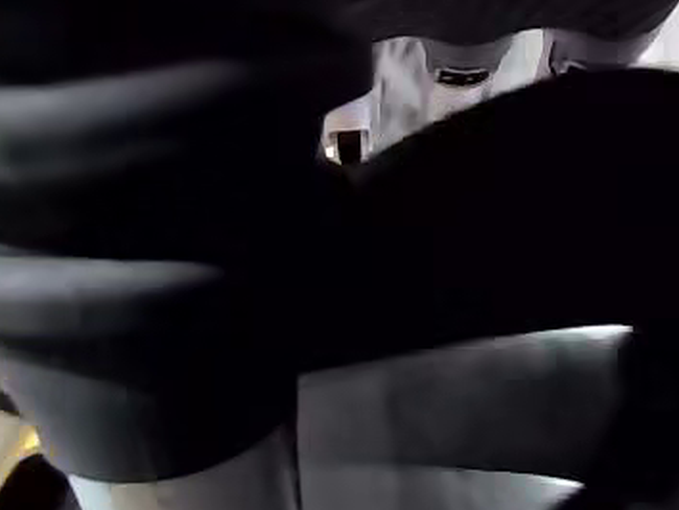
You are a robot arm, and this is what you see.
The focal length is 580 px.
Q: Which is nearest the camera out of point 612,0 and point 490,440?
A: point 612,0
Q: From the camera, how far is point 104,417?
A: I'd estimate 5.0 cm.
Q: Is it more than 6.7 cm from the camera to point 18,102?
A: no
Q: Straight-line distance, point 461,457 to point 18,102?
A: Roughly 11.6 cm in a straight line.
Q: From where this photo was taken, how far away is point 8,98?
A: Point 8,98 sits about 4.0 cm away.
